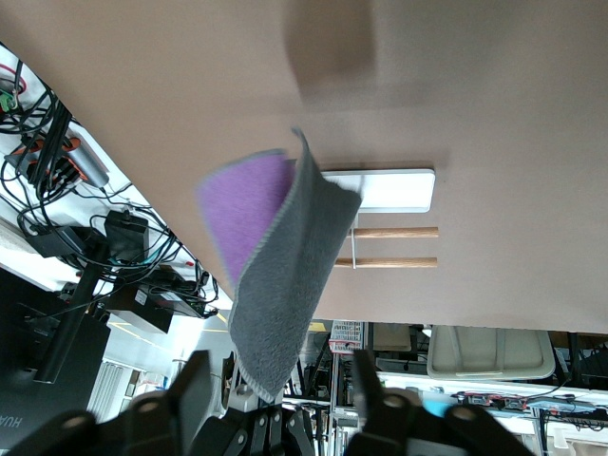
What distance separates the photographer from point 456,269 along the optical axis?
759mm

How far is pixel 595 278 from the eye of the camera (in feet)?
2.379

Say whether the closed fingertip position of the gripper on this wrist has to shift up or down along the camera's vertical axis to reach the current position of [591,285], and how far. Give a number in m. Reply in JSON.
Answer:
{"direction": "down", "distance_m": 0.055}

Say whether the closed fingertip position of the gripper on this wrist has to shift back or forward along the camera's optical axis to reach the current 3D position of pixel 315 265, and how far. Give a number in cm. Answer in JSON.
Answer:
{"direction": "forward", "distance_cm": 15.6}

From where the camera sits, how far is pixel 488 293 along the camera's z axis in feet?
2.727

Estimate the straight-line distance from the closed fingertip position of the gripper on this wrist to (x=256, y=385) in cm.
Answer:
11.6

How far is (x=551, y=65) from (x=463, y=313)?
706 mm

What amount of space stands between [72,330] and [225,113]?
73.0cm

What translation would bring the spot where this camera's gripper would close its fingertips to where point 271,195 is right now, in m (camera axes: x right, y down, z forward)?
(-0.019, -0.089, 0.149)

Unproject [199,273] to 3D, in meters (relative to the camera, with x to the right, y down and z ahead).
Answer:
(-0.283, 0.115, 0.971)

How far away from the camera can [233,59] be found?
418 mm

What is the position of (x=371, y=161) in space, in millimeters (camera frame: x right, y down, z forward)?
(94, -99, 530)

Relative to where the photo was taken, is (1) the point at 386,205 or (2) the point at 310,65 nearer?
(2) the point at 310,65

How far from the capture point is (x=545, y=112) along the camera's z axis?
0.426 m

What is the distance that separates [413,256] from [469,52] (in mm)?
431

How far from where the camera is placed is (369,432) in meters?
0.094

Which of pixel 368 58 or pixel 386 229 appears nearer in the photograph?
pixel 368 58

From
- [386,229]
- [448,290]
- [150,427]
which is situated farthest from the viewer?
[448,290]

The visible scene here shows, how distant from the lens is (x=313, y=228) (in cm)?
32.6

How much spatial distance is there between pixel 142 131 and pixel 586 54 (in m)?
0.550

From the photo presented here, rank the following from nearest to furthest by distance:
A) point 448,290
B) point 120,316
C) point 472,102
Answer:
1. point 472,102
2. point 448,290
3. point 120,316

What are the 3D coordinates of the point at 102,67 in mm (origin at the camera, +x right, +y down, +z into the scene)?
(-252, -200, 450)

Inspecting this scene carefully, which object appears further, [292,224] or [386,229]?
[386,229]

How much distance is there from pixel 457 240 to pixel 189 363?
0.621 m

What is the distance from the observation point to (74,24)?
1.328 ft

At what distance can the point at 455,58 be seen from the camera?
1.263ft

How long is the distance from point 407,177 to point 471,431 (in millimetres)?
470
